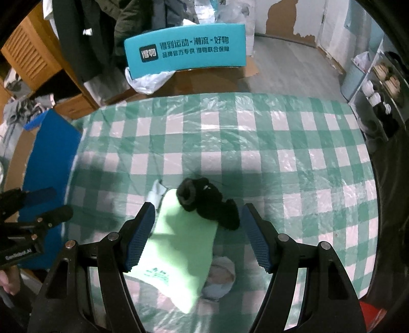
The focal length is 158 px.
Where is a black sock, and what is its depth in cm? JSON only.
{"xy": [207, 202], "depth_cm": 18.2}
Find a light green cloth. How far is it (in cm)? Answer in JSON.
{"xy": [184, 240], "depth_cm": 17.8}
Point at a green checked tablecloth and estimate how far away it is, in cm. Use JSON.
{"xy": [281, 154], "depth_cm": 22.1}
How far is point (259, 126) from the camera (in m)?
0.237
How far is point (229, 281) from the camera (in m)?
0.146
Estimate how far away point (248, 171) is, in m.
0.222
